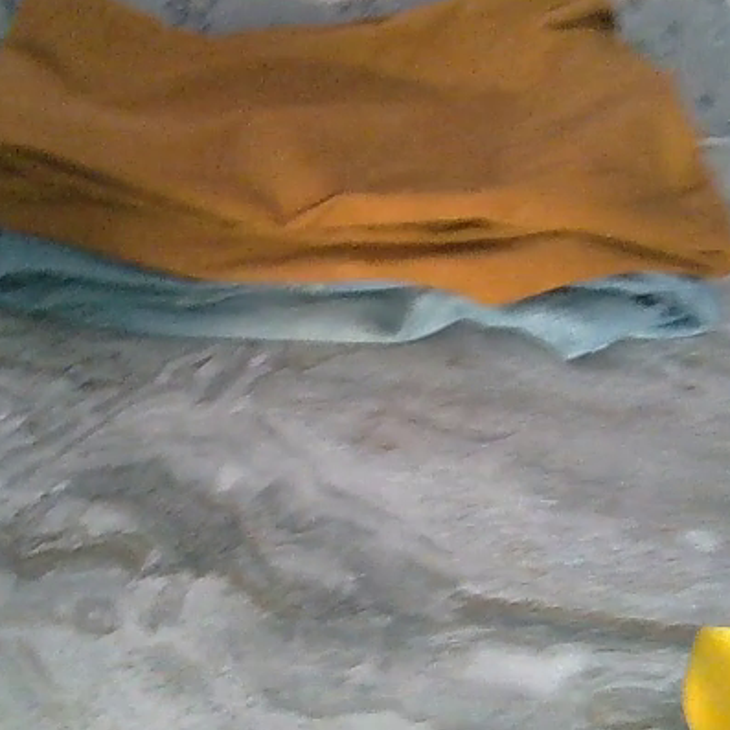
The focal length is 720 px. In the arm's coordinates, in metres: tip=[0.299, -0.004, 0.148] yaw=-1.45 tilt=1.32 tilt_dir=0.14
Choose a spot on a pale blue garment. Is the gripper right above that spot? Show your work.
Pale blue garment: pixel (319, 315)
Where the gripper would land: below the image
Error right in the image ≈ -0.006 m
Error up in the image ≈ 0.253 m
Image right, in the arm's axes = (cos(yaw), sin(yaw)) = (cos(-1.45), sin(-1.45)) = (0.121, -0.993)
Image up, in the arm's axes = (-sin(yaw), cos(yaw)) = (0.993, 0.121)
Move = error right * image right + error up * image up = -0.006 * (0.121, -0.993) + 0.253 * (0.993, 0.121) = (0.251, 0.037) m
Target = tip + move = (0.299, -0.004) + (0.251, 0.037) = (0.550, 0.033) m
Length of the move = sqrt(0.251^2 + 0.037^2) = 0.254 m
Lined up (within 0.02 m)? 0.254 >= 0.02, so no
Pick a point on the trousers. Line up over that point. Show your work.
Trousers: pixel (335, 140)
Where the gripper would land: below the image
Error right in the image ≈ 0.008 m
Error up in the image ≈ 0.299 m
Image right, in the arm's axes = (cos(yaw), sin(yaw)) = (cos(-1.45), sin(-1.45)) = (0.121, -0.993)
Image up, in the arm's axes = (-sin(yaw), cos(yaw)) = (0.993, 0.121)
Move = error right * image right + error up * image up = 0.008 * (0.121, -0.993) + 0.299 * (0.993, 0.121) = (0.298, 0.028) m
Target = tip + move = (0.299, -0.004) + (0.298, 0.028) = (0.597, 0.024) m
Length of the move = sqrt(0.298^2 + 0.028^2) = 0.299 m
Already lined up (within 0.02 m)? 0.299 >= 0.02, so no
